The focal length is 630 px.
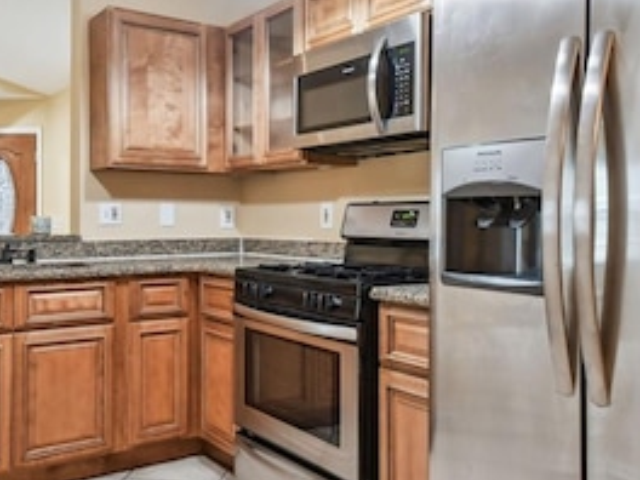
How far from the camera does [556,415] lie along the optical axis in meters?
1.32

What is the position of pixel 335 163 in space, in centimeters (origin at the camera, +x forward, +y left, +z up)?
(298, -5, 36)

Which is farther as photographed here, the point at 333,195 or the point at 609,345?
the point at 333,195

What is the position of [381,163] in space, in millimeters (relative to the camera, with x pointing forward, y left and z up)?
(2846, -253, 344)

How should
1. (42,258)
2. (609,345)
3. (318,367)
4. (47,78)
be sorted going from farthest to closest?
1. (47,78)
2. (42,258)
3. (318,367)
4. (609,345)

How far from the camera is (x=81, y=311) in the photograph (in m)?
2.66

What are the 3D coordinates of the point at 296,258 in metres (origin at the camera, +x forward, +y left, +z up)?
(3.28, 0.14, -0.09)

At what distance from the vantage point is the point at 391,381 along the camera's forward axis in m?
1.98

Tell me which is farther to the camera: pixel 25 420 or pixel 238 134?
pixel 238 134

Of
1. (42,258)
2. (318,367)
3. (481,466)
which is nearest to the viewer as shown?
(481,466)

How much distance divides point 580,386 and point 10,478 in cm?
230

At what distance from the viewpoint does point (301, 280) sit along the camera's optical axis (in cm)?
222

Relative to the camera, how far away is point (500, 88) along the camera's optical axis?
1.41m

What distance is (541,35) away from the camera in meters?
1.33

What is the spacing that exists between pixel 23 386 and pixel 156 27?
72.1 inches

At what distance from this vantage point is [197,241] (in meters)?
3.55

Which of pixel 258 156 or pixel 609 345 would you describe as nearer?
pixel 609 345

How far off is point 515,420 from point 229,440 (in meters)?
1.71

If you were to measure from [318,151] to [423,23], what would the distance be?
2.53ft

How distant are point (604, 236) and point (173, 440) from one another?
235 cm

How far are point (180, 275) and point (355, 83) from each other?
120 centimetres

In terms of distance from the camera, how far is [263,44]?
3.02m

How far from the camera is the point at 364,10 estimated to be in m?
2.52
